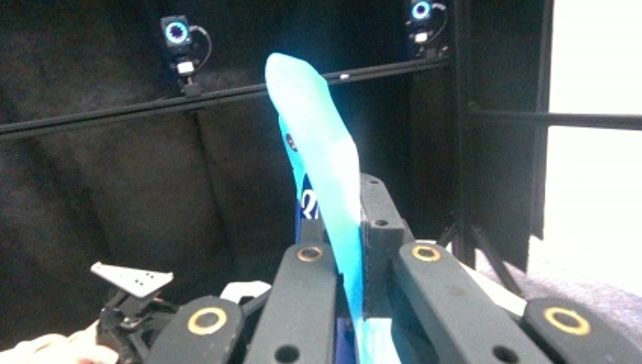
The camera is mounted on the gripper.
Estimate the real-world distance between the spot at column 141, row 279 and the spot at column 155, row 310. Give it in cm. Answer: 7.1 cm
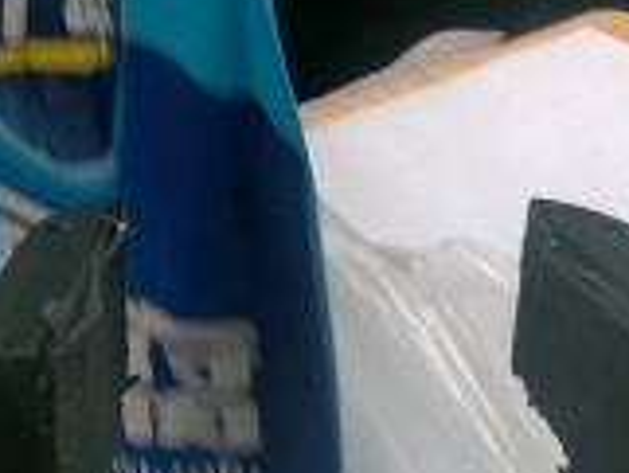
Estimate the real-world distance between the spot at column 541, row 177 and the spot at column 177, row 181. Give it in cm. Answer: 32.0 cm
